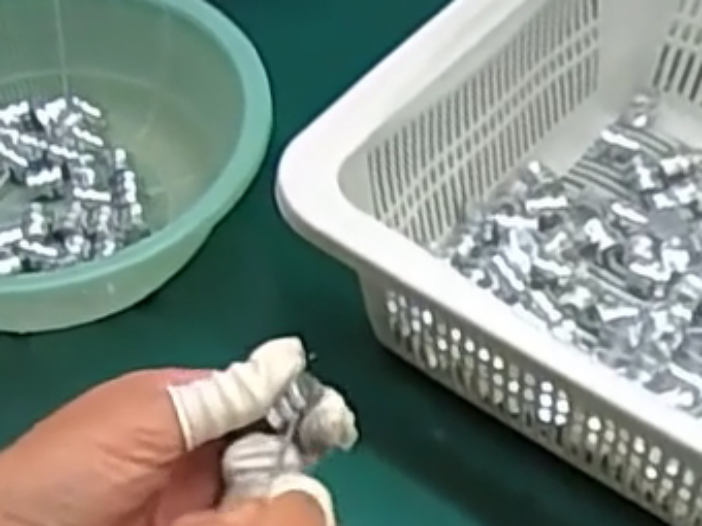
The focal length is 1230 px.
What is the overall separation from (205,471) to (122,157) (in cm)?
19.8

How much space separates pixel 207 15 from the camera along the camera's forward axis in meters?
0.528

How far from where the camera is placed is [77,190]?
0.524 metres

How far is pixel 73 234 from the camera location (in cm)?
50.5

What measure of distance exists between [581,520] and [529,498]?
0.066 ft

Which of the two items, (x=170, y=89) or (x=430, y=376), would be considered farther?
(x=170, y=89)

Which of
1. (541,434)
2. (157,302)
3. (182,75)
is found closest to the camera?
(541,434)

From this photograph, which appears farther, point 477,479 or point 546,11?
point 546,11

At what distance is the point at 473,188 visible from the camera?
511 mm

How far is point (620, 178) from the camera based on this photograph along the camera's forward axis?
0.529 metres

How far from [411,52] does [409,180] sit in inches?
1.85

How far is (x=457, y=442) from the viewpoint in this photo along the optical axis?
0.466 m

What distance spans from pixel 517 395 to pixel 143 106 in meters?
0.238

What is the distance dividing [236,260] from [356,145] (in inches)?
3.06

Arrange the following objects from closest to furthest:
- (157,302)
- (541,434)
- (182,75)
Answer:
(541,434) < (157,302) < (182,75)

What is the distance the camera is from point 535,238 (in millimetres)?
502

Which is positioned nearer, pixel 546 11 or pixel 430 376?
pixel 430 376

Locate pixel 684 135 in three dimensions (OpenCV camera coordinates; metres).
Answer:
(0.143, -0.055, 0.559)

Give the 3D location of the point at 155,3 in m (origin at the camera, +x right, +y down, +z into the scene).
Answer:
(-0.086, -0.114, 0.537)

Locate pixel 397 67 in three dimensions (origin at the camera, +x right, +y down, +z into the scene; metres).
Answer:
(0.016, -0.071, 0.455)

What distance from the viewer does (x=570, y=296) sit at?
1.583 ft

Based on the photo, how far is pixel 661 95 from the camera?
562mm

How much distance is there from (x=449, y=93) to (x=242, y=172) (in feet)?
0.274
